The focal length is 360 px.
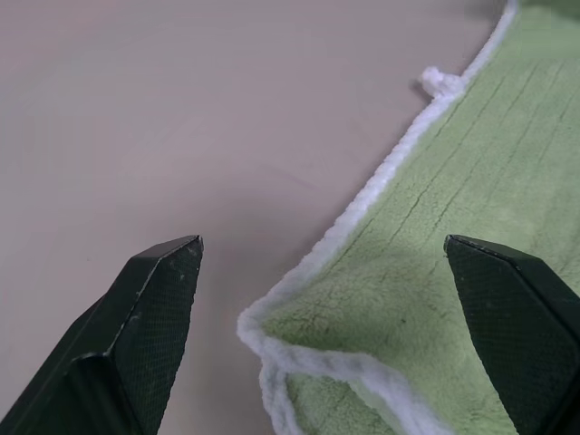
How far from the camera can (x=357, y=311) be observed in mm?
119

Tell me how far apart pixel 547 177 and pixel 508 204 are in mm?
29

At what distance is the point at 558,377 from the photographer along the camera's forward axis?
0.196ft

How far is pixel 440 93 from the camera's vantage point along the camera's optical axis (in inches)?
8.12

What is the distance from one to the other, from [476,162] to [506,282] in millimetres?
121

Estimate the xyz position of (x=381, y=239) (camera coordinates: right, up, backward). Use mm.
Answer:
(39, -9, -153)

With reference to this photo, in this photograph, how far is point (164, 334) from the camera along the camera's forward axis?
73mm

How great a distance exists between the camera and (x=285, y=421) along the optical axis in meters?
0.104

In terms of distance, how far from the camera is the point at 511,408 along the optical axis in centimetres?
7.1

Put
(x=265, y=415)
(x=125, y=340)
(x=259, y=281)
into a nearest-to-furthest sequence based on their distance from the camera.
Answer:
(x=125, y=340), (x=265, y=415), (x=259, y=281)

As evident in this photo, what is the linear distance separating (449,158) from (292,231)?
8.8 centimetres

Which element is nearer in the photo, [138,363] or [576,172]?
[138,363]

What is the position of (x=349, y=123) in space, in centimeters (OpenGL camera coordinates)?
(3.5, 5.6, -20.9)

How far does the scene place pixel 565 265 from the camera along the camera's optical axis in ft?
0.471

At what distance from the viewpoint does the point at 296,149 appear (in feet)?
0.659

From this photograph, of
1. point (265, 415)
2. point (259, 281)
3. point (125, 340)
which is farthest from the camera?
point (259, 281)

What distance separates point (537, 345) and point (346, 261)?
0.085 metres

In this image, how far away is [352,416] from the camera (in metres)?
0.102

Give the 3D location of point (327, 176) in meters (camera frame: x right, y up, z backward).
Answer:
(0.019, 0.022, -0.186)

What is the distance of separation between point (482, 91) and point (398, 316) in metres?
0.158

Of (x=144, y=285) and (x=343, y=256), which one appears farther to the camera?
(x=343, y=256)

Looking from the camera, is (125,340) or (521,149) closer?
(125,340)

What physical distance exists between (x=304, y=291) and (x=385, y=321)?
30 millimetres
